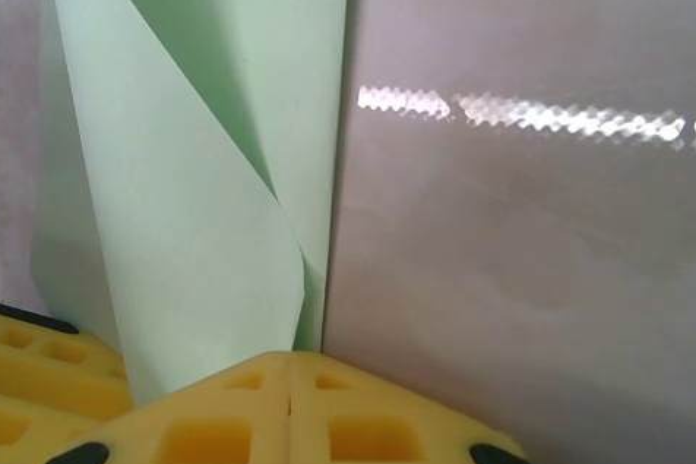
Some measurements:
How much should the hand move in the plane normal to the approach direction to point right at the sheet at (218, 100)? Left 1.3cm and up 4.0cm.
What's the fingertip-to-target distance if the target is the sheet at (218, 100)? Approx. 4.8cm.
